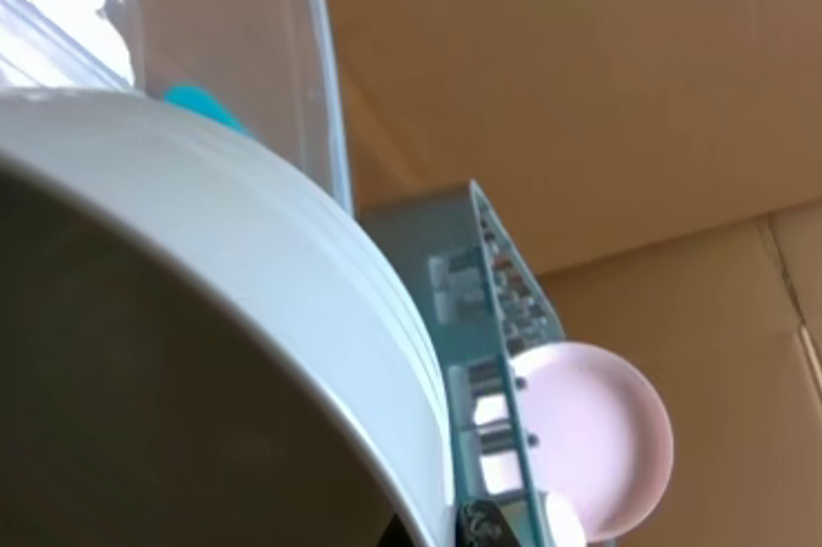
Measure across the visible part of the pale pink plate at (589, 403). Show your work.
True span ≈ 18.0 cm
Edge pixels: (580, 343), (618, 535)
Span in the image = sqrt((618 - 580)^2 + (535 - 343)^2) = 196 px
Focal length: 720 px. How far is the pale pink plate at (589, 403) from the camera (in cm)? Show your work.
Distance = focal length * true span / span in the image = 720 * 18.0 / 196 = 66.1 cm
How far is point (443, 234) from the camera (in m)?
0.612
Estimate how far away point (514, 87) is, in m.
0.793
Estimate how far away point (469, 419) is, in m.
0.558
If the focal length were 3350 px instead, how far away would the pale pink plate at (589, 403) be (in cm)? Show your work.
Distance = focal length * true span / span in the image = 3350 * 18.0 / 196 = 307.7 cm
